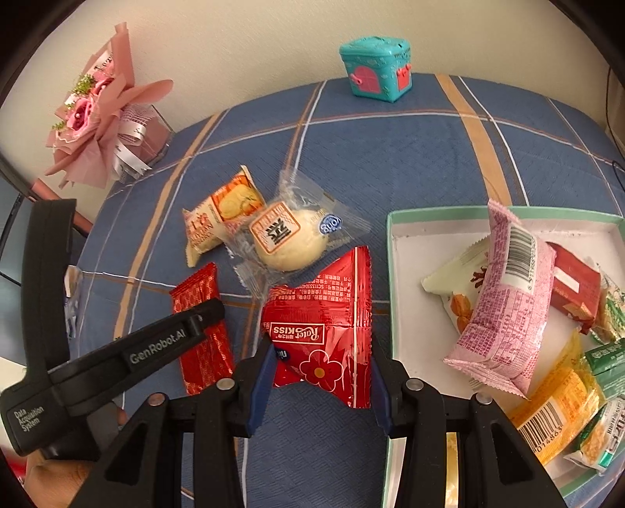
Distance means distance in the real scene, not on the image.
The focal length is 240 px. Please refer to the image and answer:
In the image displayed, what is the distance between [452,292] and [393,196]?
9.9cm

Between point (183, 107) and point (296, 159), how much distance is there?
419 millimetres

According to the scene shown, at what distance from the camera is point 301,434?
144 mm

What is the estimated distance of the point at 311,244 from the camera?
0.161m

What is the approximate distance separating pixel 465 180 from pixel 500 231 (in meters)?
0.096

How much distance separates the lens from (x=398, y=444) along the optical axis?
122 mm

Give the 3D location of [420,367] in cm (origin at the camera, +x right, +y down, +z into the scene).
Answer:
(6.8, 6.0, 13.8)

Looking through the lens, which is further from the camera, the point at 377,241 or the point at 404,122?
the point at 404,122

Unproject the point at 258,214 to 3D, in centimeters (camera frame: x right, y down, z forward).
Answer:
(-4.1, -4.2, 16.1)

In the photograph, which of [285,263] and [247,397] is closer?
[247,397]

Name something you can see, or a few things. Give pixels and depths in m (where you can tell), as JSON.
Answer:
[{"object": "blue desk", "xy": [410, 164], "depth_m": 0.196}, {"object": "shiny red flower pack", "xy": [326, 320], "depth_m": 0.106}, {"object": "green-edged box", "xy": [395, 305]}, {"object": "round bun pack", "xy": [291, 244], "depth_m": 0.157}, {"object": "orange cookie pack", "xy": [219, 218], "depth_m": 0.203}]

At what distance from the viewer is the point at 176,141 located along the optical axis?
0.403 m

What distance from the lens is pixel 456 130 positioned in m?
0.196

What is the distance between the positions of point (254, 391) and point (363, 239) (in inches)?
5.57

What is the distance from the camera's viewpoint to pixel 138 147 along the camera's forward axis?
0.326m

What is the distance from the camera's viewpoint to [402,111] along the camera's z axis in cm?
23.0

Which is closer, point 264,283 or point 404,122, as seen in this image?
point 264,283

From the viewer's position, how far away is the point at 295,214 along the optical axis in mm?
153
